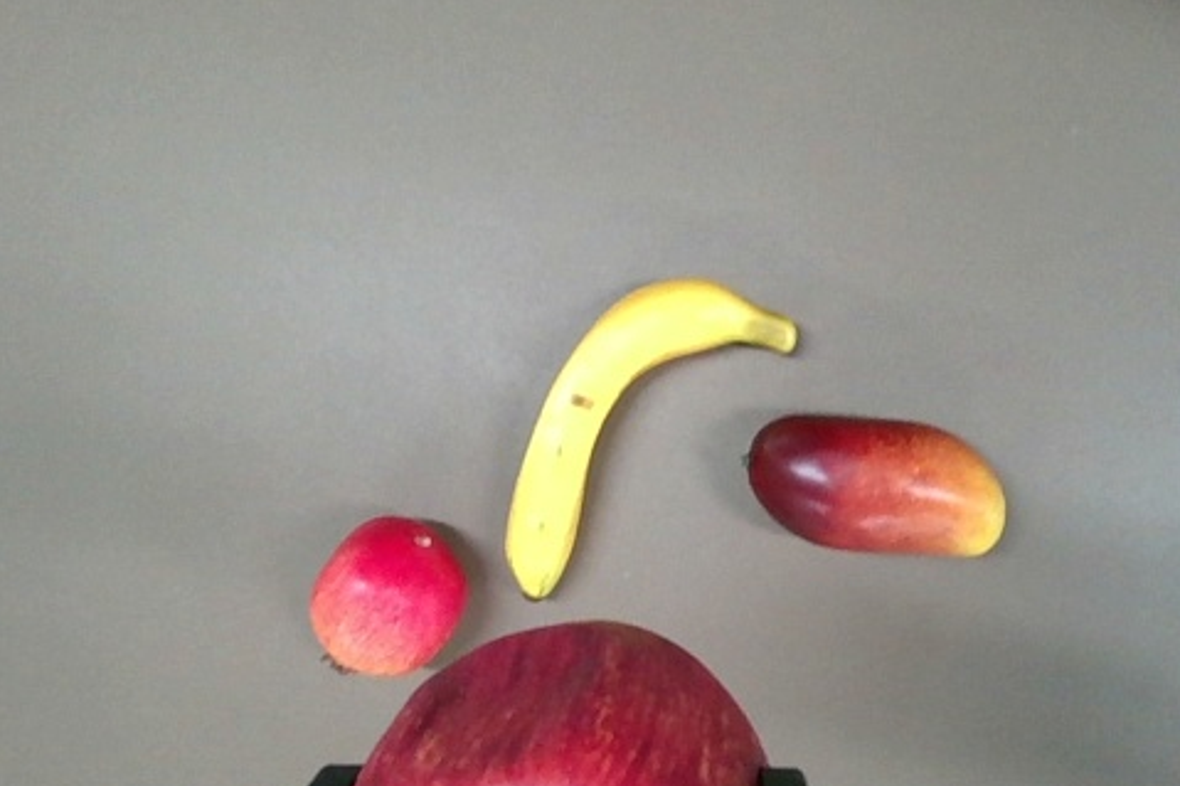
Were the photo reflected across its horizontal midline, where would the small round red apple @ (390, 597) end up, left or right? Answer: Left.
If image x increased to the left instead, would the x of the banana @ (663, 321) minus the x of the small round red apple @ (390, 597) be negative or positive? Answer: Negative.
